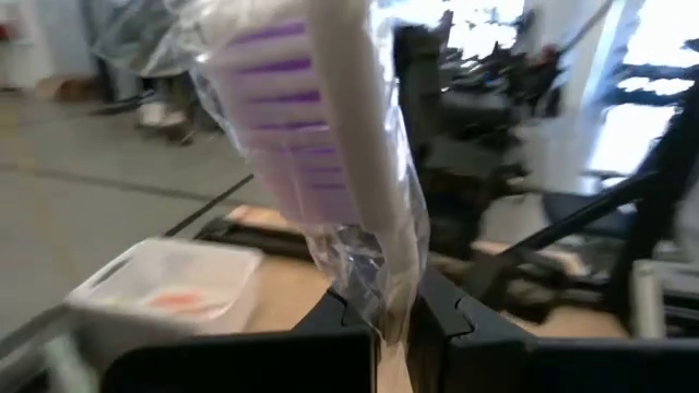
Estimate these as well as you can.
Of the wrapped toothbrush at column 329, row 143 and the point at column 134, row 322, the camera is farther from the point at column 134, row 322.
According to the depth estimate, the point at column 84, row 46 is 5.16 m from the camera.
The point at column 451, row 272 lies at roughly 0.27 m from the camera.
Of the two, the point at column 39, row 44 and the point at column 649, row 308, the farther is the point at column 39, row 44.
